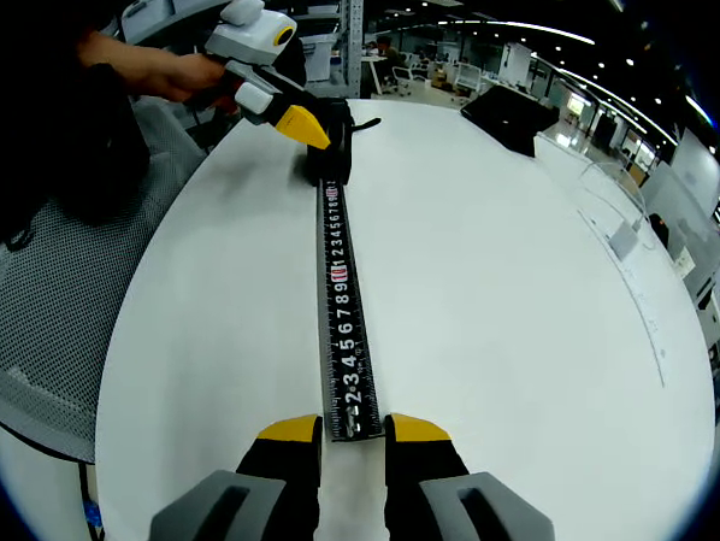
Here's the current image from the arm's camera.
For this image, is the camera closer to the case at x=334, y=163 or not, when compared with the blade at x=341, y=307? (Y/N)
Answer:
N
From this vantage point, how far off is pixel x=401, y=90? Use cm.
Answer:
327.4
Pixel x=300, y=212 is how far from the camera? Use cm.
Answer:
22.7
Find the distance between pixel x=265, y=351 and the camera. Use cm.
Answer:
14.4
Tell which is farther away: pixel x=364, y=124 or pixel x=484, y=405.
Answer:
pixel x=364, y=124
